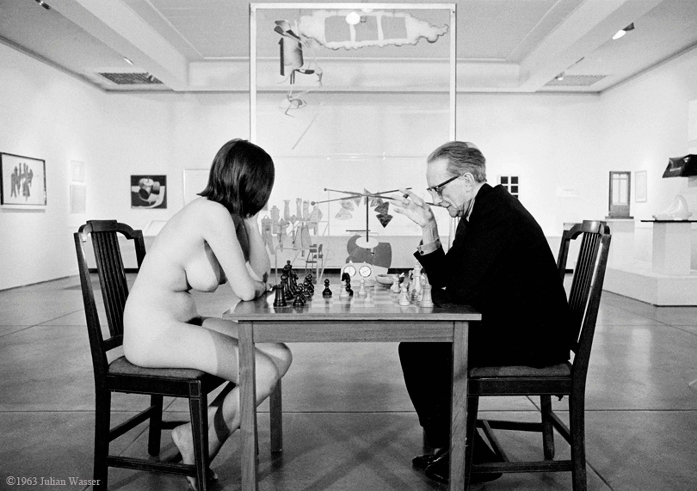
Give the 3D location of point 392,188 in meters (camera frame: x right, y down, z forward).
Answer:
(0.73, -0.95, 9.62)

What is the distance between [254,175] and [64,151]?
28.0 feet

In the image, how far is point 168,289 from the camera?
198 centimetres

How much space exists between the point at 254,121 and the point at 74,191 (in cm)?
669

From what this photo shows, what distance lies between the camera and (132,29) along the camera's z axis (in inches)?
292

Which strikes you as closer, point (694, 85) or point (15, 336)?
point (15, 336)

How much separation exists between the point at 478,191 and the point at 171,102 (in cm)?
952

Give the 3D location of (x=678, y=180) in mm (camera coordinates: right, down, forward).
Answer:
(4653, -917, 8148)

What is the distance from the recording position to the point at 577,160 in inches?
420

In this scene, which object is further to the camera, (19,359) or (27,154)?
(27,154)

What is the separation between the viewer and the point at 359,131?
411 inches

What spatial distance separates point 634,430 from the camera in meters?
2.66

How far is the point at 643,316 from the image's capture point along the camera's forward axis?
227 inches

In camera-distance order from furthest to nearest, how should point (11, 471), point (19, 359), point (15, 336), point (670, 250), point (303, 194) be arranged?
point (303, 194) → point (670, 250) → point (15, 336) → point (19, 359) → point (11, 471)

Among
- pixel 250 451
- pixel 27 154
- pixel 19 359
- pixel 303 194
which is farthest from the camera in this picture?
pixel 303 194

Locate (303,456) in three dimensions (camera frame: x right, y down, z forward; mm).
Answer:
(-183, 864, 2367)

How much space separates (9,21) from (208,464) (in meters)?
7.15

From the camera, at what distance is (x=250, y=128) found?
411 centimetres

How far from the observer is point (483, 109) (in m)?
10.5

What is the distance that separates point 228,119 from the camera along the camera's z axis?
1052 centimetres

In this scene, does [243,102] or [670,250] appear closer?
[670,250]

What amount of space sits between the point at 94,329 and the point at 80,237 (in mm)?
322

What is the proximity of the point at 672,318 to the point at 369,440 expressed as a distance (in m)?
4.35
